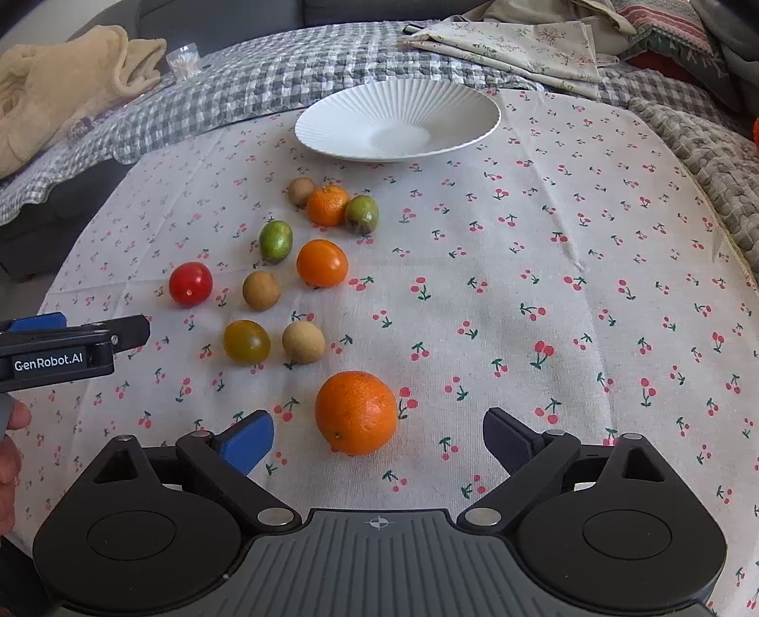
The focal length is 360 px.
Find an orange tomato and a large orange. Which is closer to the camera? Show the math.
Orange tomato: pixel (321, 262), depth: about 23.8 cm
Large orange: pixel (356, 412), depth: about 16.4 cm
Depths: 16.4 < 23.8
Closer to the camera: large orange
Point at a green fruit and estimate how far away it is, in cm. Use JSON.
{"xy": [275, 240], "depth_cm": 25.9}
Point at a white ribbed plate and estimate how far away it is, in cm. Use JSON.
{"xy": [331, 138], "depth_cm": 33.4}
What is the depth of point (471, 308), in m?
0.227
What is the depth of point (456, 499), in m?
0.165
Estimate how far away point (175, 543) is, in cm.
4.4
